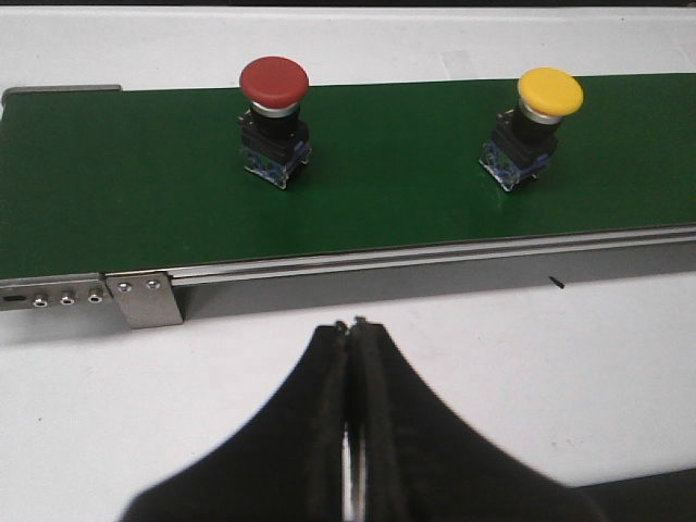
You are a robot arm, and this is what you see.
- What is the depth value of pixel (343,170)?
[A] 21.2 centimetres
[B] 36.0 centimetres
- [B]
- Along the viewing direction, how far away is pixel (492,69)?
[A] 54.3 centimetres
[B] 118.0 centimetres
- [A]
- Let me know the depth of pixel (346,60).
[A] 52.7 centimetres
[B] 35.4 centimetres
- [A]
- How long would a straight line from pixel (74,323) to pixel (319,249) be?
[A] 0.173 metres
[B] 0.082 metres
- [A]
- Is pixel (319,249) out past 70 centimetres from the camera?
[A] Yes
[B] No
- [B]
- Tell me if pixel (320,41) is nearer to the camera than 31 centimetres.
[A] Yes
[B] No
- [B]
